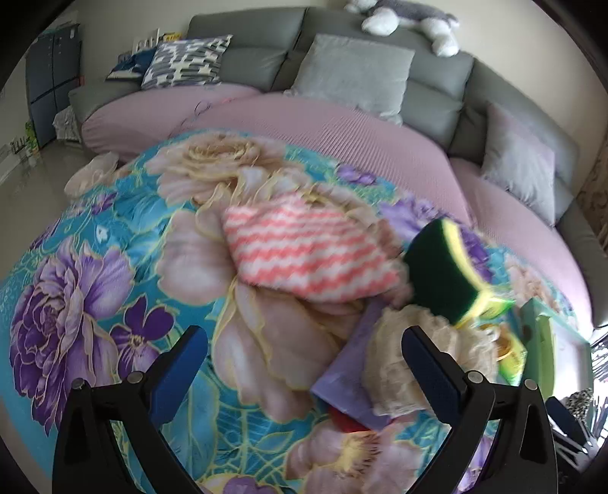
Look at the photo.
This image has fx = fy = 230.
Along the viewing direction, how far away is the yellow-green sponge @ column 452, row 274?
162 millimeters
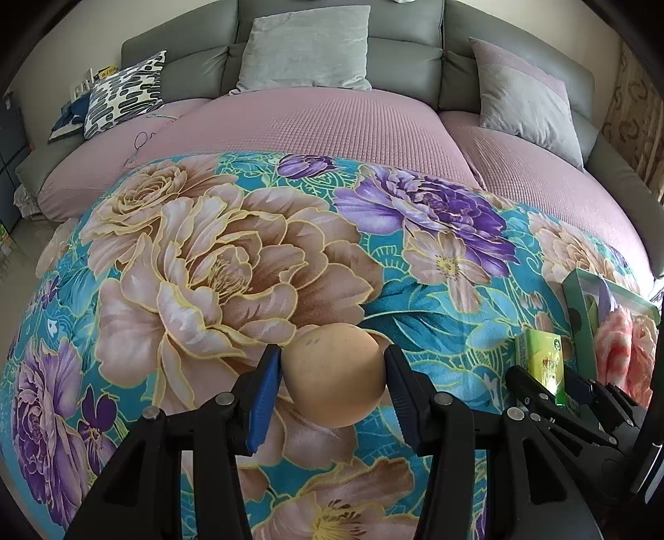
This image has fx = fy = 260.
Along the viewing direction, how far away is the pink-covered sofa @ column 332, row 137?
350 millimeters
